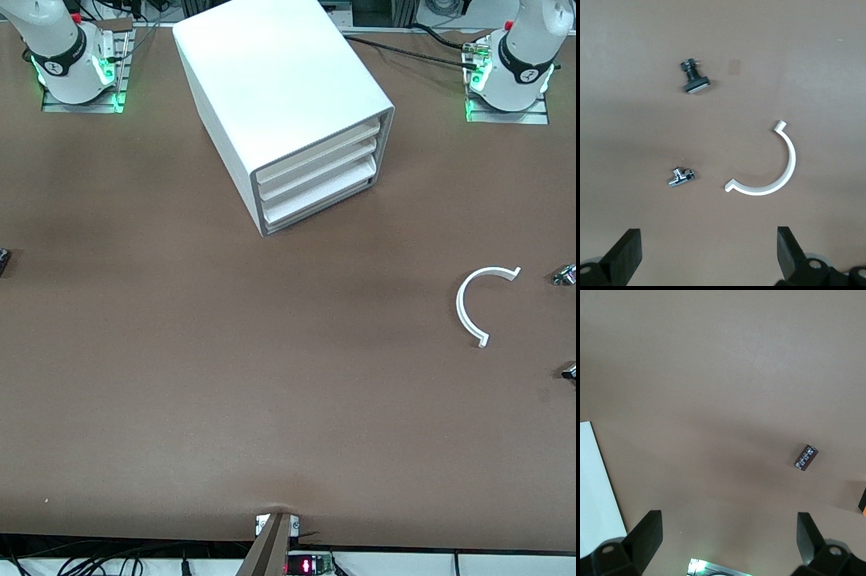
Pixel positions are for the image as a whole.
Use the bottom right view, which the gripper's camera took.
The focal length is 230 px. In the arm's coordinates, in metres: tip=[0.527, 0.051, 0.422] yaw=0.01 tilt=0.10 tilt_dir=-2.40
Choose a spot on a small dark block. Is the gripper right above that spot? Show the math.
Small dark block: at (806, 457)
Going straight down, the gripper lands at: (753, 426)
Error right in the picture ≈ 0.128 m
Error up in the picture ≈ -0.070 m
Picture right, in the arm's axes = (cos(yaw), sin(yaw)) = (cos(0.01), sin(0.01)) = (1.000, 0.010)
Picture up, in the arm's axes = (-sin(yaw), cos(yaw)) = (-0.010, 1.000)
Move = error right × picture right + error up × picture up = 0.128 × (1.000, 0.010) + (-0.070) × (-0.010, 1.000) = (0.129, -0.069) m
Target = tip + move = (0.527, 0.051) + (0.129, -0.069) = (0.656, -0.018) m
Distance to move = √(0.129² + (-0.069)²) = 0.146 m
Lined up (within 0.02 m)? 0.146 ≥ 0.02, so no
